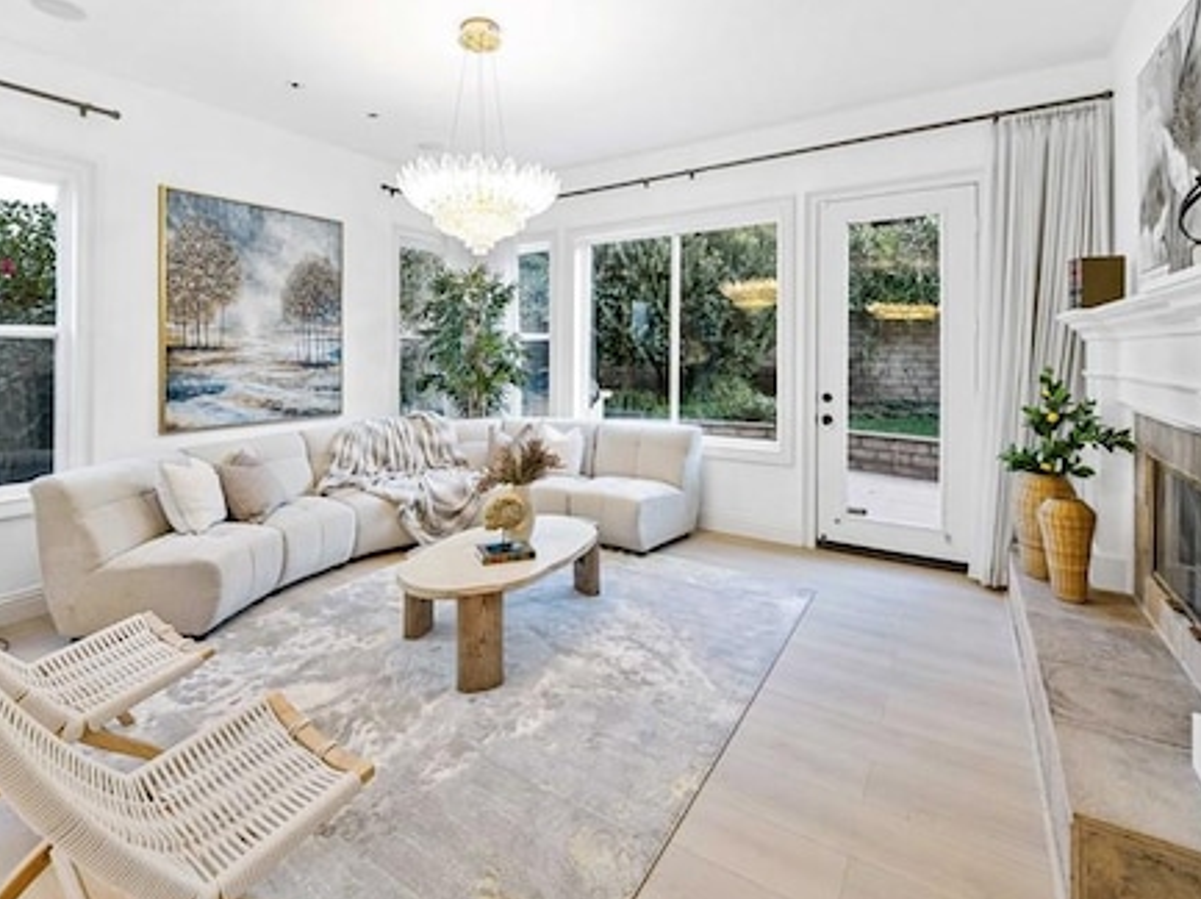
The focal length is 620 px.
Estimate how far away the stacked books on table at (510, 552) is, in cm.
283.6
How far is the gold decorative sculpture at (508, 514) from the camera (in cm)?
291.2
